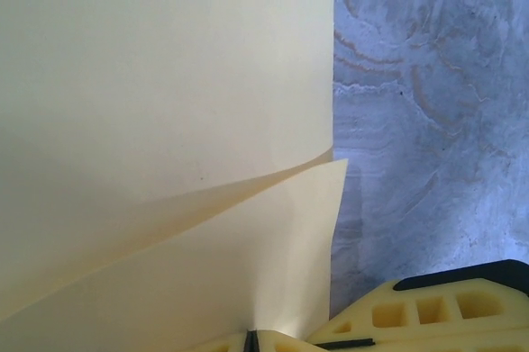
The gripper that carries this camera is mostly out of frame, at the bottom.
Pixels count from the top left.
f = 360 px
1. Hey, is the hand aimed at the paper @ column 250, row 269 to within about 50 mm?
yes
